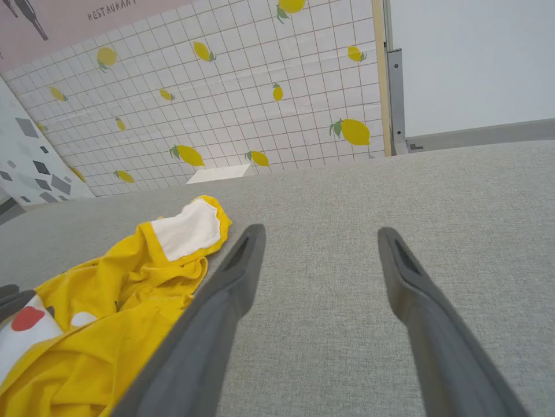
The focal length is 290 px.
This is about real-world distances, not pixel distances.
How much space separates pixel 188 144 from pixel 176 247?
812mm

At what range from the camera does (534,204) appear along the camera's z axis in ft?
0.766

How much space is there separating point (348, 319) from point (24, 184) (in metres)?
1.710

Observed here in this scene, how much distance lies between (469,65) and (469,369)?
1035 millimetres

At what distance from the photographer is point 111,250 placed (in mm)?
272

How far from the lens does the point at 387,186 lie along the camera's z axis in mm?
318

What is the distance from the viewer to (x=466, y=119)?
893mm

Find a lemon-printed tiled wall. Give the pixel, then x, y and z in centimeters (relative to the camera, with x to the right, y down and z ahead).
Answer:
[230,104], at (-14.1, -31.7, 89.0)

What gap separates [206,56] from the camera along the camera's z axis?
81.8 cm

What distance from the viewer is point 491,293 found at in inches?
7.19

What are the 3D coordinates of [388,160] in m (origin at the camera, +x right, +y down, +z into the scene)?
(0.153, -0.067, 0.379)

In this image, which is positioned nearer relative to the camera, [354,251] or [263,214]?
[354,251]

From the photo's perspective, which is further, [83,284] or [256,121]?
[256,121]

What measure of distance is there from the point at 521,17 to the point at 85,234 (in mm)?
1131

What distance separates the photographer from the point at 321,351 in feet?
0.626

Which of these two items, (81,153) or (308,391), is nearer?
(308,391)

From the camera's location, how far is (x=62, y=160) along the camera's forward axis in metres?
1.230

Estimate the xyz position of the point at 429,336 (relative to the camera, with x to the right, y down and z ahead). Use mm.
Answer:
(37, 31, 65)
